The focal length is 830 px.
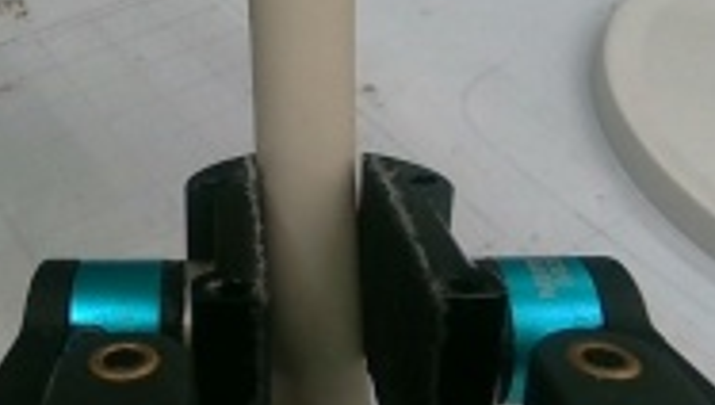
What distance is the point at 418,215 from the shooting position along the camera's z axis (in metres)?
0.089

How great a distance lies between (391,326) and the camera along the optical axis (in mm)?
90

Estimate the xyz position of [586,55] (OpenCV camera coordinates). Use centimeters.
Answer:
(8.6, -5.6, 33.5)

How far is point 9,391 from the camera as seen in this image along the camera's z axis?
0.230 ft

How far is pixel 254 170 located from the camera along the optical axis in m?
0.099

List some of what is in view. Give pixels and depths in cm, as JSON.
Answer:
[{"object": "wooden spoon", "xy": [307, 28], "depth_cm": 9.2}]

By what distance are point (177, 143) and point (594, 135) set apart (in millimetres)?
144

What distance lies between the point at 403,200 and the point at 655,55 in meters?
0.255

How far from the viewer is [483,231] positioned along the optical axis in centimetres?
26.6

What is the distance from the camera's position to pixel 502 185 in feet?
0.924

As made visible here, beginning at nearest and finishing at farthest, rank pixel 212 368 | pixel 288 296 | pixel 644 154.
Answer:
pixel 212 368 < pixel 288 296 < pixel 644 154

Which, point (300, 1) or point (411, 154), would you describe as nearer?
point (300, 1)

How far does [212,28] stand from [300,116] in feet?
0.820

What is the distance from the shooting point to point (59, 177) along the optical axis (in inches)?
10.45

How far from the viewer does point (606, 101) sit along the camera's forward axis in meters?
0.305

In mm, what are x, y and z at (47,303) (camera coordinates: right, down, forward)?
(-30, 10, 77)

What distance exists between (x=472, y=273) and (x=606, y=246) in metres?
0.197

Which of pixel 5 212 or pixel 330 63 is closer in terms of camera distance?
pixel 330 63
